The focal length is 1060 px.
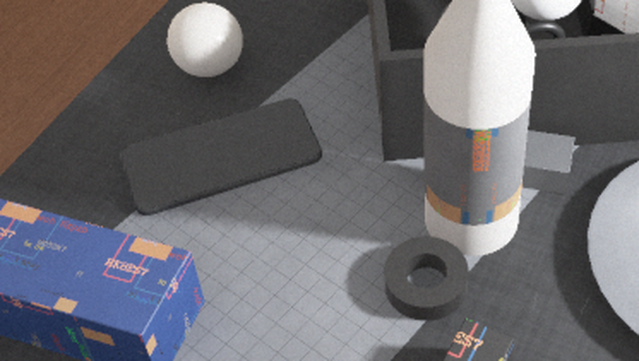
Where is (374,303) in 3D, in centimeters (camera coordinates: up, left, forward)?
(-9.4, -4.2, 81.3)

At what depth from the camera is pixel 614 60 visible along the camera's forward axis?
32.17 inches

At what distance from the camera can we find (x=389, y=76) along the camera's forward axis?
2.697 feet

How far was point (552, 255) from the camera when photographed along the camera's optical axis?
2.715 ft

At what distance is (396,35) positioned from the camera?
995 mm

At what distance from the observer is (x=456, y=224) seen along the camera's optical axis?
80.7 centimetres

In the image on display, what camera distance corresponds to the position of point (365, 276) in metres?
0.83

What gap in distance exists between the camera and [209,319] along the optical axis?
818 mm

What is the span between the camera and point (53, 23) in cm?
223.1

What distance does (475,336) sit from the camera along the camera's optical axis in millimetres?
739
